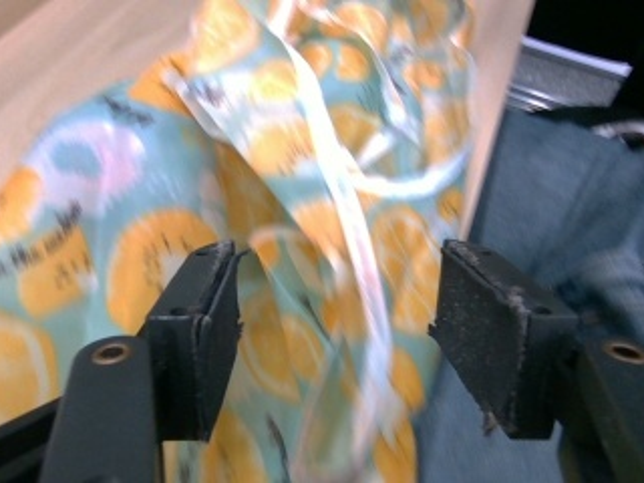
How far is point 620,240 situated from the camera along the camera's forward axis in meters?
0.281

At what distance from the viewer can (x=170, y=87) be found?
0.578 feet

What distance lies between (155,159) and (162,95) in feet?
0.111

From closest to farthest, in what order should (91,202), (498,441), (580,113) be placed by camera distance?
(91,202) < (498,441) < (580,113)

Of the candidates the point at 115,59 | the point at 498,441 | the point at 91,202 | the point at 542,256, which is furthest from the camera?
the point at 542,256

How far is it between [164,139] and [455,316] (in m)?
0.121

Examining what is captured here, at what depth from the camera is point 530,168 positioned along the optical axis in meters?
0.352

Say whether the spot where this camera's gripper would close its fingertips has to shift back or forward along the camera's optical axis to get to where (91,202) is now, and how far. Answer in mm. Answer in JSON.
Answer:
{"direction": "forward", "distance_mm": 30}

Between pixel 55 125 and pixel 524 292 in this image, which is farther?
pixel 55 125

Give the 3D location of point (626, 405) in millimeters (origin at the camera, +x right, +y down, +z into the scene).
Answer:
(38, 20, 56)

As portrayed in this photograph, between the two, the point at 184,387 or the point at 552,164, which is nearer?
the point at 184,387

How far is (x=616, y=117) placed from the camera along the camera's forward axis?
16.23 inches

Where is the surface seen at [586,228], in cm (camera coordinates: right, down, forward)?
(19.8, -1.0, 33.4)

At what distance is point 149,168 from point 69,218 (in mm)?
32

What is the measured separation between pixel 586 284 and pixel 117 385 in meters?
0.289

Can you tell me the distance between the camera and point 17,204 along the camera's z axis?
136mm

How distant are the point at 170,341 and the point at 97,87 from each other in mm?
261

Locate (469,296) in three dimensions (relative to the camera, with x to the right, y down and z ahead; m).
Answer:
(0.030, 0.011, 0.090)

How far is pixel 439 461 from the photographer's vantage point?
24.0cm

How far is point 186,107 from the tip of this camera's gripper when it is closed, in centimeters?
10.4

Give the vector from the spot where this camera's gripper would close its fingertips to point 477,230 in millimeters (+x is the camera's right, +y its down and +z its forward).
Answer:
(117, -16, 233)

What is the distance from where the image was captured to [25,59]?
0.917 ft

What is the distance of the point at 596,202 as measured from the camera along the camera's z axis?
33.5cm

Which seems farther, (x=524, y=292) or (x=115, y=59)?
(x=115, y=59)

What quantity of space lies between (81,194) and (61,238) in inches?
0.70

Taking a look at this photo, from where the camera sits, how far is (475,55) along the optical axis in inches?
12.82

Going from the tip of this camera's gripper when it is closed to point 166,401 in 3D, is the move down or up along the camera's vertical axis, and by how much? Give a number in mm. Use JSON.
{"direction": "down", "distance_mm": 20}
